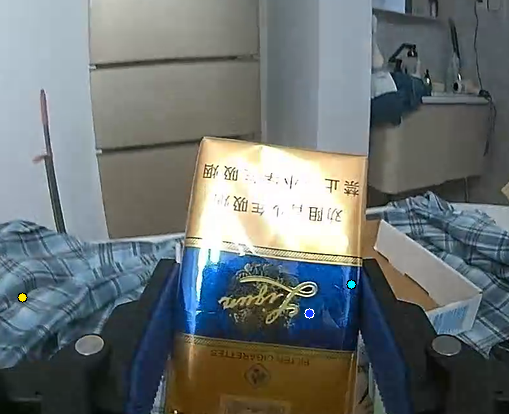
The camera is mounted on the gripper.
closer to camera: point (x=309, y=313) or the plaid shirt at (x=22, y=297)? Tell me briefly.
Point (x=309, y=313) is closer.

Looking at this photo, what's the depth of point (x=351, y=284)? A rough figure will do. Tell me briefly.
Somewhere near 11 cm.

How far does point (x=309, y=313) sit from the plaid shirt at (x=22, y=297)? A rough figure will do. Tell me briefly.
Estimated: 33 cm.

